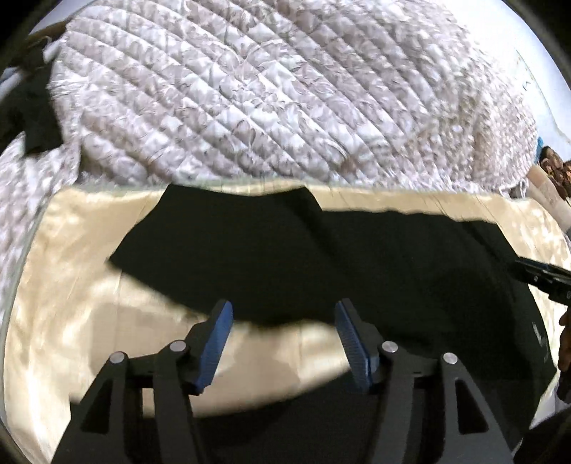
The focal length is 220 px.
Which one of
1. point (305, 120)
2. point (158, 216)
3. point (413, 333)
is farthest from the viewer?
point (305, 120)

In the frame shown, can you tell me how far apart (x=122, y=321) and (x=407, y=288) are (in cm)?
30.4

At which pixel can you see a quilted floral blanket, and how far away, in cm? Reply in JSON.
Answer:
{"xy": [250, 107], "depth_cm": 26.5}

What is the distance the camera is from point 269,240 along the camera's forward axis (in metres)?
0.229

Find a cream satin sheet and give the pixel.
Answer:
[71, 321]

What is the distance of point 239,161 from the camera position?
308 mm

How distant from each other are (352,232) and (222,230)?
0.494ft

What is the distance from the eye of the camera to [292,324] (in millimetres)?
187

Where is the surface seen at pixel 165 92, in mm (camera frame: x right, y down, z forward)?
(-165, -214, 223)

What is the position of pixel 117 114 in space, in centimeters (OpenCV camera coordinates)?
(-24.3, -19.0, 21.2)

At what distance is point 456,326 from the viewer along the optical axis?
0.597ft

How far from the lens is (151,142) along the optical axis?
259 millimetres

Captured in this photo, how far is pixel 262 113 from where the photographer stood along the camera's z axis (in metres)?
0.273

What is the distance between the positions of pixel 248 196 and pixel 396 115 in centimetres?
27.2

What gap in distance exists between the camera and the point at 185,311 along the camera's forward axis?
190 mm

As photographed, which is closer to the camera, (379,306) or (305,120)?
(379,306)

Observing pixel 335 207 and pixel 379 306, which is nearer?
pixel 379 306

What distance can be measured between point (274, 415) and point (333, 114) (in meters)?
0.373

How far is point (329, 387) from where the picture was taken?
0.150 m

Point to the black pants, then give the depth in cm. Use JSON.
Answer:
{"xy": [303, 257], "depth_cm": 22.4}
